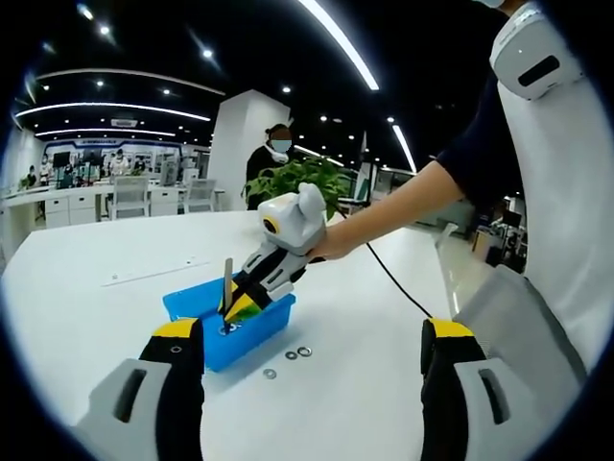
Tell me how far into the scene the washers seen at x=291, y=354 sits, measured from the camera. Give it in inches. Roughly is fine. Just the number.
9
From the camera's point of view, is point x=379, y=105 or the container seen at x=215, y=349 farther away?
point x=379, y=105
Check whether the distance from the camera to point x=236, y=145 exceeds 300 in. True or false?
False
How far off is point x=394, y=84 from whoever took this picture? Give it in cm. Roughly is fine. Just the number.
250
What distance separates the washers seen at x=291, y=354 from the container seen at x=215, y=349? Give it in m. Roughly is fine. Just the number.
0.11
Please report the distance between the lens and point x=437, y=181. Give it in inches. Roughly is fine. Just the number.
10
